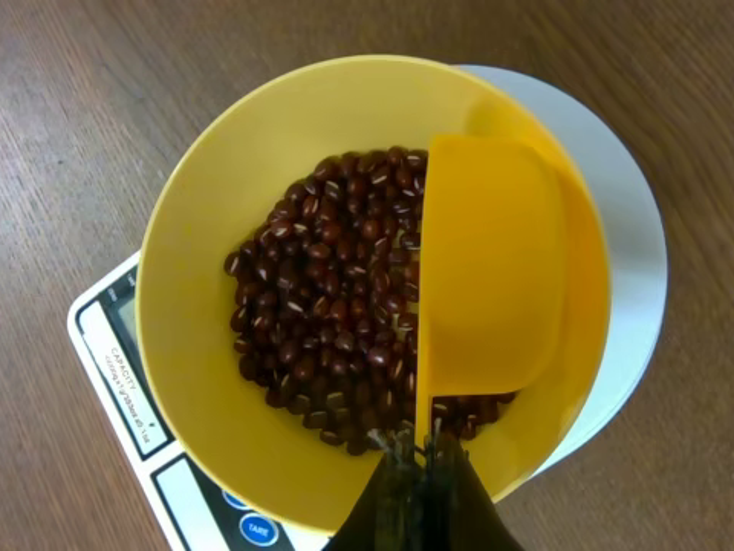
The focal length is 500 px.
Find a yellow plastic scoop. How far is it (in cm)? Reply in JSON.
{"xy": [491, 300], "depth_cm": 11.4}
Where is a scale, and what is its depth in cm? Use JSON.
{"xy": [210, 522], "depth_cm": 18.4}
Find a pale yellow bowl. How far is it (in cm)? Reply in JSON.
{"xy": [369, 101], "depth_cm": 13.9}
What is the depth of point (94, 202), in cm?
22.7
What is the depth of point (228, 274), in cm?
15.3
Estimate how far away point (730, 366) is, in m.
0.190
